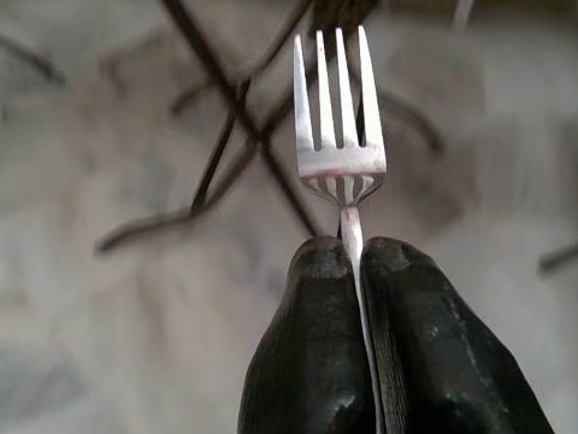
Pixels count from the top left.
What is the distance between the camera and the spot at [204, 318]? approx. 33.7 inches
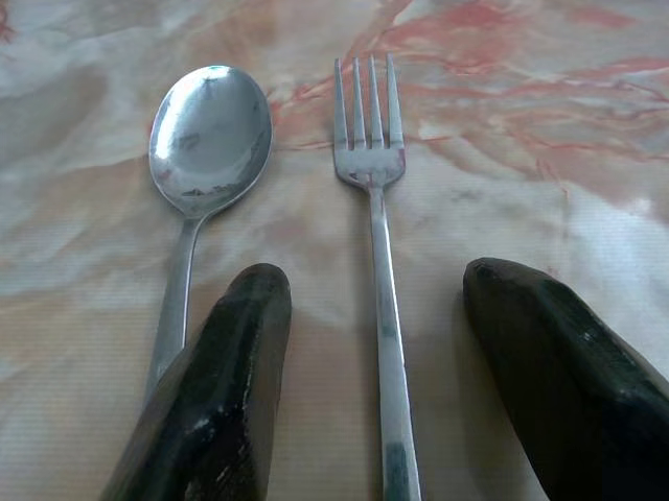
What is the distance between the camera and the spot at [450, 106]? approx. 6.1 inches
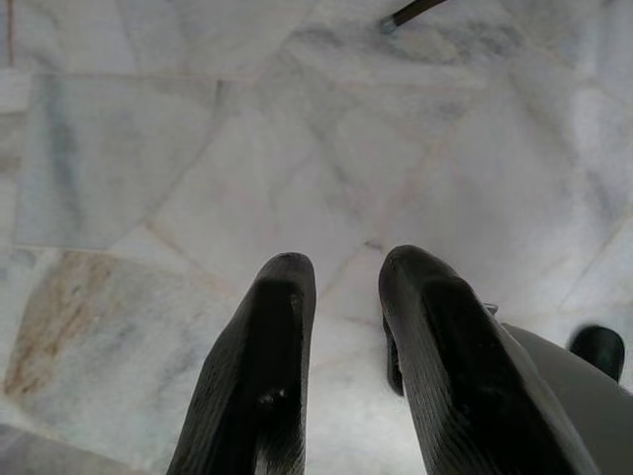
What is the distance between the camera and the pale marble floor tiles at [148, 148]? approx. 28.6 inches
